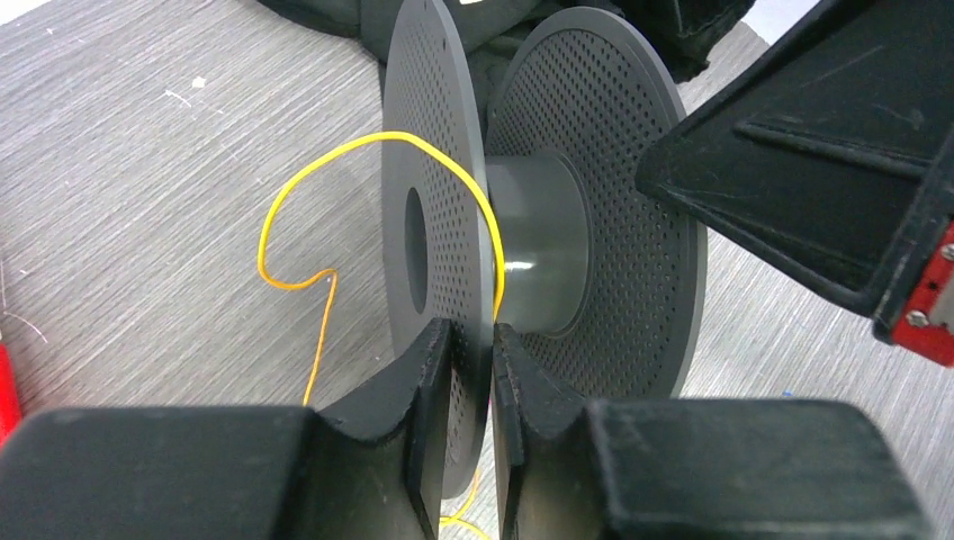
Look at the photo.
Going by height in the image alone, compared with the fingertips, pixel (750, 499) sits lower.
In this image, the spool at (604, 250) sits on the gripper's right.
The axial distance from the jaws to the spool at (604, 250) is 1.3 in.
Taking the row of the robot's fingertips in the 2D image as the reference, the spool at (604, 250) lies above it.
